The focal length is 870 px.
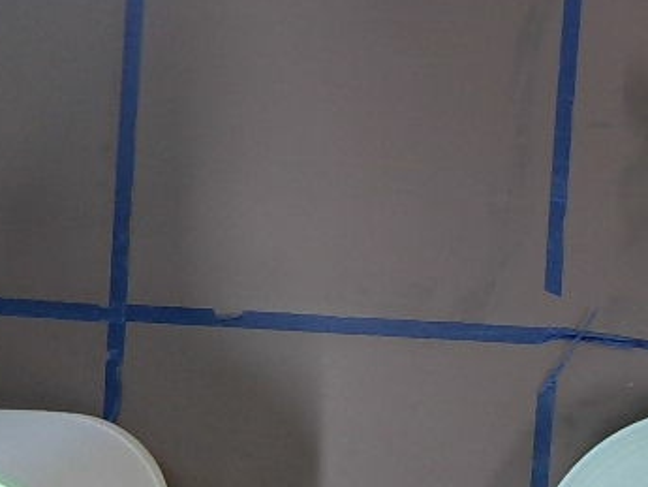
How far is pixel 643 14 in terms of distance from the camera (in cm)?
46.6

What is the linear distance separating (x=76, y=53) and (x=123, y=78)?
29 mm

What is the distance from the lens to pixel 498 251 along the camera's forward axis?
1.563ft

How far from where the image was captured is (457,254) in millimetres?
479

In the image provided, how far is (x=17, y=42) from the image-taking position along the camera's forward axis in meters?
0.51

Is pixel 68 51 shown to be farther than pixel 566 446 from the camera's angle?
Yes

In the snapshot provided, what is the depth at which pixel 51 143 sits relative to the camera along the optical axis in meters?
0.51

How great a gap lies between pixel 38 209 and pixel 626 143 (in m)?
0.33

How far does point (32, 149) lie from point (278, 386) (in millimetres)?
191

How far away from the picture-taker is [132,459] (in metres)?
0.45

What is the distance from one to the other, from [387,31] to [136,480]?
27.0cm

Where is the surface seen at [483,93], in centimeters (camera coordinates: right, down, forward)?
(8.8, -8.3, 47.7)

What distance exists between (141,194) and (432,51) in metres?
0.18

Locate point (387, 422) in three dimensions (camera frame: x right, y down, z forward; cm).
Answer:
(3.5, 10.0, 48.4)

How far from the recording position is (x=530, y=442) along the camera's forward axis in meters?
0.47

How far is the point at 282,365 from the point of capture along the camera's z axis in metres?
0.49

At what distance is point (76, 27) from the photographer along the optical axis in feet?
1.67

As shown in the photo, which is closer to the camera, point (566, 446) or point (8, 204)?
point (566, 446)

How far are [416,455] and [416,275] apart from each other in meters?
0.10

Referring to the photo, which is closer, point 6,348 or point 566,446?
point 566,446

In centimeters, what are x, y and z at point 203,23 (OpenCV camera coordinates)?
(-6.5, -12.1, 49.6)
